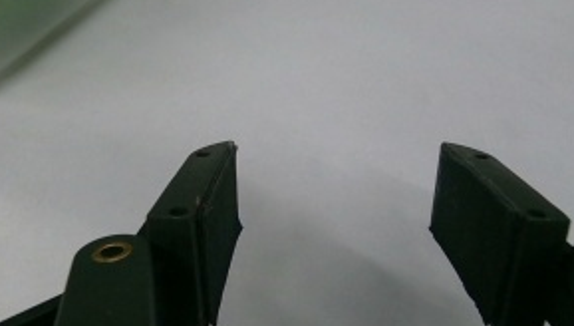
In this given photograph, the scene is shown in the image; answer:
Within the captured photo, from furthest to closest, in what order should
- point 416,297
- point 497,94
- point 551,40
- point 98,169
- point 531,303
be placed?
point 551,40
point 497,94
point 98,169
point 416,297
point 531,303

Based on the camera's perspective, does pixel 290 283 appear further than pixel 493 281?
Yes

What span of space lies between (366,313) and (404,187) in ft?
0.142

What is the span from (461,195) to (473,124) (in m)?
0.079

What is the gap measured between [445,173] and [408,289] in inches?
1.58

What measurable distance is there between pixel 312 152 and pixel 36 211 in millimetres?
86

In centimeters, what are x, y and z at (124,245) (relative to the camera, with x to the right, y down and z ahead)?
(-2.6, 1.3, 7.0)

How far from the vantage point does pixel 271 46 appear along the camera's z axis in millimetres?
177

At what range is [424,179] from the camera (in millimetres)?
139

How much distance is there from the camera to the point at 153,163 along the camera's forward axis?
13.9 centimetres

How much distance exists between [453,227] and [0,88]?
15.9cm

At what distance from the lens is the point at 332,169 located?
0.460 feet

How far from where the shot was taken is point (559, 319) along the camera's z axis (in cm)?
6.7

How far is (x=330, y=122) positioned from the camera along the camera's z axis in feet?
0.502

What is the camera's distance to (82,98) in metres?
0.156

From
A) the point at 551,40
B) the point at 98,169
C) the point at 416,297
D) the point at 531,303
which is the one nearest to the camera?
the point at 531,303

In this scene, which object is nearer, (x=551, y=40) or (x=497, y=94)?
(x=497, y=94)

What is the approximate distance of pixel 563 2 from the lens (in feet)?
0.675

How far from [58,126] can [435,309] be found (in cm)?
13.2

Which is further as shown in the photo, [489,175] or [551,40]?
[551,40]

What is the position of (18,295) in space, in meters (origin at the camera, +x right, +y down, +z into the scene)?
(-0.069, 0.034, 0.112)

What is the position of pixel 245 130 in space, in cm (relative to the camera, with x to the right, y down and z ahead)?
(-1.4, -1.1, 14.9)

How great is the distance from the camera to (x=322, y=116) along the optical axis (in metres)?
0.155
